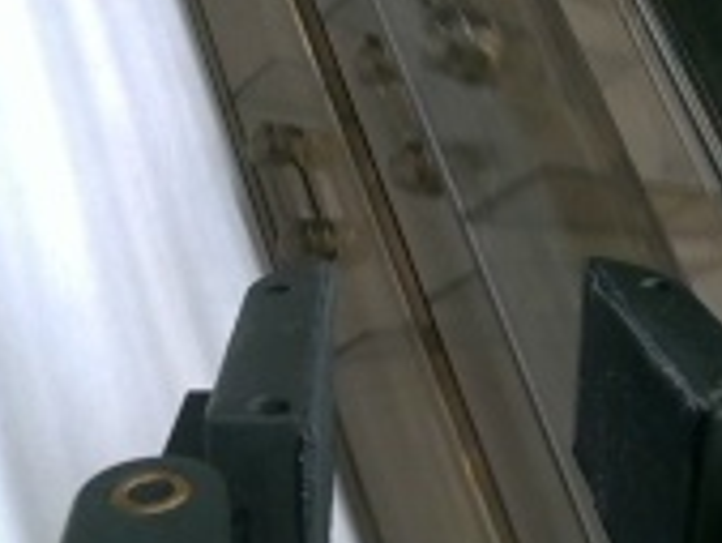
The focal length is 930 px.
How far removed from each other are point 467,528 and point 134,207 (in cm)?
9.8

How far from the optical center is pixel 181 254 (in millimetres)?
207

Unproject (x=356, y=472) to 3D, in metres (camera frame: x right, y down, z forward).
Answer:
(-0.001, 0.045, 0.208)

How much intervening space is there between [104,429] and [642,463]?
0.386 feet

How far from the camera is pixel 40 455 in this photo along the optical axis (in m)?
0.16

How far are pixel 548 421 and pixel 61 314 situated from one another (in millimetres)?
96

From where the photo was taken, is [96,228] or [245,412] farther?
[96,228]

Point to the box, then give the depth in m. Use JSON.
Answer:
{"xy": [480, 250], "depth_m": 0.183}

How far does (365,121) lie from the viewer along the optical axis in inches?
8.02

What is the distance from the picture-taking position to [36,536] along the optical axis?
157 mm

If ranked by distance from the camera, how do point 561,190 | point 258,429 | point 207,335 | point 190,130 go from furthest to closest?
point 190,130, point 207,335, point 561,190, point 258,429

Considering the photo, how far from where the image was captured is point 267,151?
0.21 metres

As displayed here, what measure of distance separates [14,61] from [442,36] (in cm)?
9.0

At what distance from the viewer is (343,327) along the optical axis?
0.21 m

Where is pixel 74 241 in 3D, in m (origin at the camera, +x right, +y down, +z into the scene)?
(-0.058, -0.006, 0.189)

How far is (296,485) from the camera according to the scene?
74 mm

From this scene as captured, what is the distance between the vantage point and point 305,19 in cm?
21.7

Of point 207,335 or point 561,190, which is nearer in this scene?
point 561,190
